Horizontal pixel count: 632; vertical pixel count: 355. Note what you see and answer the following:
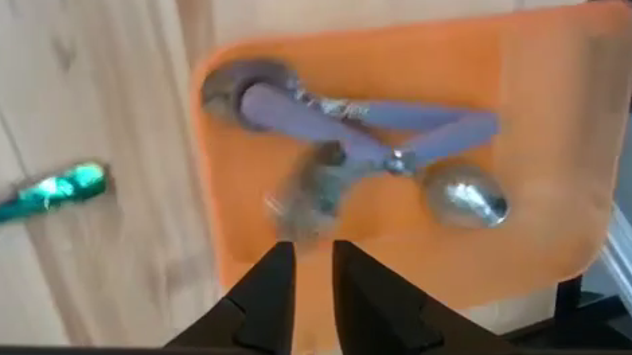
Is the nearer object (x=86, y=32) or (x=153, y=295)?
(x=86, y=32)

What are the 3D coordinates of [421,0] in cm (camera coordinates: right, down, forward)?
(5.0, -8.5, 21.6)

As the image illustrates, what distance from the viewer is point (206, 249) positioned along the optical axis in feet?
0.707

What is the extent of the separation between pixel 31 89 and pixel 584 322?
0.351 m

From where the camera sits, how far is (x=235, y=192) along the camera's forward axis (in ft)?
0.695

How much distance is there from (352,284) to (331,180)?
136 millimetres

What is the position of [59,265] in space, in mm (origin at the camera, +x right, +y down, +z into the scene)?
(-120, 41, 192)

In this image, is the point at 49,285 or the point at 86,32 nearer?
the point at 86,32

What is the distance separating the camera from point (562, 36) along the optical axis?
0.238 meters

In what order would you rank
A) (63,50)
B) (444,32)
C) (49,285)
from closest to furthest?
(63,50) → (49,285) → (444,32)

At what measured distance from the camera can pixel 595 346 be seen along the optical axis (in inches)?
11.51

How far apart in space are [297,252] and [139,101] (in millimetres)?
109

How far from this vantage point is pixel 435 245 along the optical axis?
244mm

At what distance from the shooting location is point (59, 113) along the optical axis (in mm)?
175

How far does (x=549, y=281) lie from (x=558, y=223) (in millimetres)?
31

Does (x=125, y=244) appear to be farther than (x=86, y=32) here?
Yes

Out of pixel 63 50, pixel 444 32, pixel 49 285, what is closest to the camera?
pixel 63 50

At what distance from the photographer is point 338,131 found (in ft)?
0.675

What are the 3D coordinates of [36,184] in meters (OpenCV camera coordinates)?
(-0.122, 0.003, 0.179)

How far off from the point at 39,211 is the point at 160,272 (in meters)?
0.062

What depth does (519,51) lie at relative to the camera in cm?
23.8

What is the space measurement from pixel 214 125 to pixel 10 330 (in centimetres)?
13.8

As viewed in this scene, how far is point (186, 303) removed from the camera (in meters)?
0.220
